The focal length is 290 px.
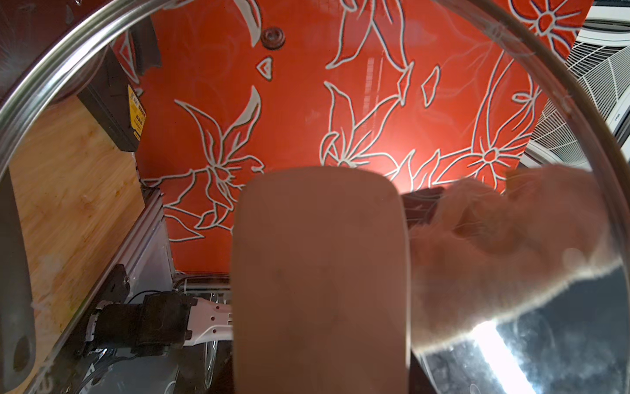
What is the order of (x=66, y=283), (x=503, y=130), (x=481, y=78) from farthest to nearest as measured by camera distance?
(x=503, y=130)
(x=481, y=78)
(x=66, y=283)

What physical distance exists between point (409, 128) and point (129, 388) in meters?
0.795

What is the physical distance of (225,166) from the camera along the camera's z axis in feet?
2.320

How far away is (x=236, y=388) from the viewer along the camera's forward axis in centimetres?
7.5

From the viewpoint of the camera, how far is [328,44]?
0.582m

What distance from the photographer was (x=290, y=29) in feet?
1.858

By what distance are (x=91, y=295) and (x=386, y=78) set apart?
65.3 cm

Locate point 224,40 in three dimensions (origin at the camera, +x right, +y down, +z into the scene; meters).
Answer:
(-0.178, -0.291, 0.574)

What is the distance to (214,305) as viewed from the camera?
0.543 metres

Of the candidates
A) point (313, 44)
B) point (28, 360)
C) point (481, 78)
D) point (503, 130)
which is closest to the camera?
point (28, 360)

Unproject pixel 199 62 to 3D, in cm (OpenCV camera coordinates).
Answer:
(-23.5, -25.7, 59.2)

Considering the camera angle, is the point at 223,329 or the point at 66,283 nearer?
the point at 66,283

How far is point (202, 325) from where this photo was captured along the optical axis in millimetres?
516

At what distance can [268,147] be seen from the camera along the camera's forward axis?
2.259 feet

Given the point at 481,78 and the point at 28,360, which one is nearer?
the point at 28,360

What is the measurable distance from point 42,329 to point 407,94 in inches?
27.77

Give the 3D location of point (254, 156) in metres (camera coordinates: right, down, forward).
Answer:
(-0.143, -0.092, 0.697)

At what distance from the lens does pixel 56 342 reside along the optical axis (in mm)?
410

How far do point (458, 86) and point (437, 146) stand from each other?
0.134 meters

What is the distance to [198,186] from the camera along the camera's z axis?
72.8 cm

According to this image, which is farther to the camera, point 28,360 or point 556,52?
point 556,52

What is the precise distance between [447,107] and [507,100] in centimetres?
14.1
